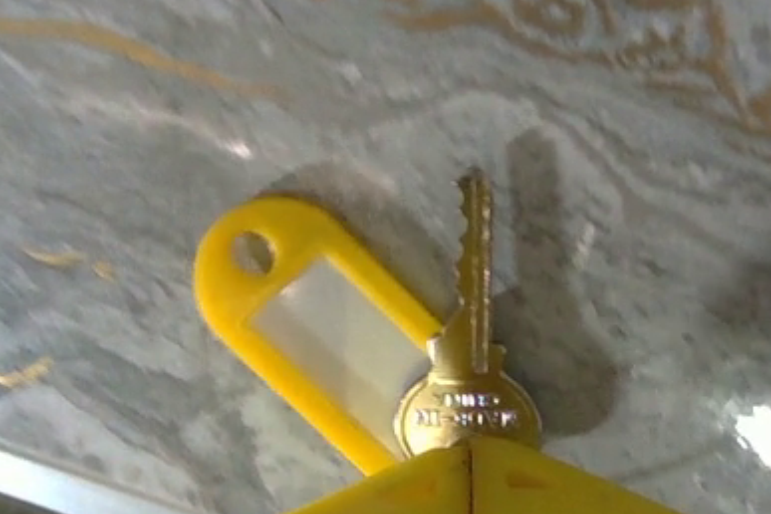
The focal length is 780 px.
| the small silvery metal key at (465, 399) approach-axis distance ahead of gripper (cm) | 0.7 |
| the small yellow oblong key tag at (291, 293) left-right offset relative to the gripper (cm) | left by 2.3 |
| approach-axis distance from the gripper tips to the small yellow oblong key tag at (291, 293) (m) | 0.017 |
